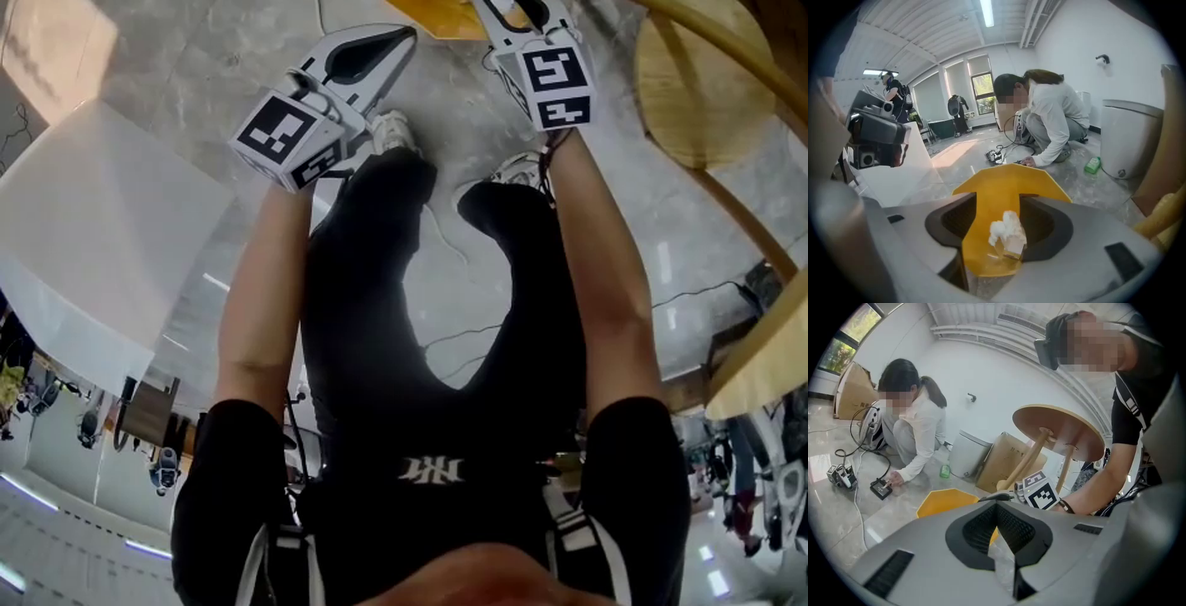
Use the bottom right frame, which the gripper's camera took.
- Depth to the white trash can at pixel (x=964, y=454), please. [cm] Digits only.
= 79.9
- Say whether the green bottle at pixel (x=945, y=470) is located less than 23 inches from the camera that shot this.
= no
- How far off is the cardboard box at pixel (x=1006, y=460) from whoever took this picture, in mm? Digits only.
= 861
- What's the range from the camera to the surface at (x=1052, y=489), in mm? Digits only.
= 168
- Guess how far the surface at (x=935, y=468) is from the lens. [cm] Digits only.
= 81.4
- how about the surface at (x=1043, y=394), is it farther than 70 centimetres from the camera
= yes
